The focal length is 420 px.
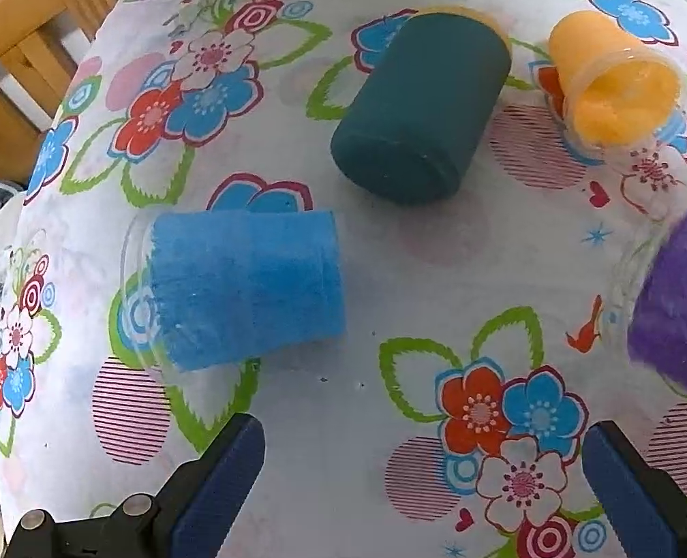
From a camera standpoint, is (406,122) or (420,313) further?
(420,313)

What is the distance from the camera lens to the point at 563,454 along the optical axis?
15.5 cm

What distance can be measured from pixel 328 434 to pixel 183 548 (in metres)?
0.115

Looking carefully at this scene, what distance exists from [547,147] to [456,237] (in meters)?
0.083

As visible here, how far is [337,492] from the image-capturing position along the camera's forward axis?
16.8 cm

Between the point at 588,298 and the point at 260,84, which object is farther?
the point at 260,84

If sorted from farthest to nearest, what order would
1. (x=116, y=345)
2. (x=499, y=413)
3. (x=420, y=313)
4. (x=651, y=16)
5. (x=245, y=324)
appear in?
1. (x=651, y=16)
2. (x=116, y=345)
3. (x=420, y=313)
4. (x=499, y=413)
5. (x=245, y=324)

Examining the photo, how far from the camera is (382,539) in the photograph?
15.7 cm

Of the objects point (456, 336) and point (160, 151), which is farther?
point (160, 151)

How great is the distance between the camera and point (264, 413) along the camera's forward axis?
18.6 cm

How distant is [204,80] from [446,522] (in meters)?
0.318

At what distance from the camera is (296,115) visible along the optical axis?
247 mm

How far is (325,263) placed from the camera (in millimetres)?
151

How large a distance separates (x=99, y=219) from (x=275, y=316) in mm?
180

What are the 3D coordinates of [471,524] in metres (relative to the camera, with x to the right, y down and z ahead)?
(0.052, 0.107, 0.153)

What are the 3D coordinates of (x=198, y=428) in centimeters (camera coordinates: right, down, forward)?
(-7.4, 7.1, 18.8)

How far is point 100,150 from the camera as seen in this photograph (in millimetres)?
272

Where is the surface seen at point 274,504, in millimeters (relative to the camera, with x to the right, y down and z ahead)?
(-35, 101, 170)

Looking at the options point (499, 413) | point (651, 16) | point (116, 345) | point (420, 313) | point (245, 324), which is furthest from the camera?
point (651, 16)

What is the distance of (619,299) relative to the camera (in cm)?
17.5

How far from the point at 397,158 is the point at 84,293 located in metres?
0.203

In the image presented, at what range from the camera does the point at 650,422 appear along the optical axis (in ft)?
0.495
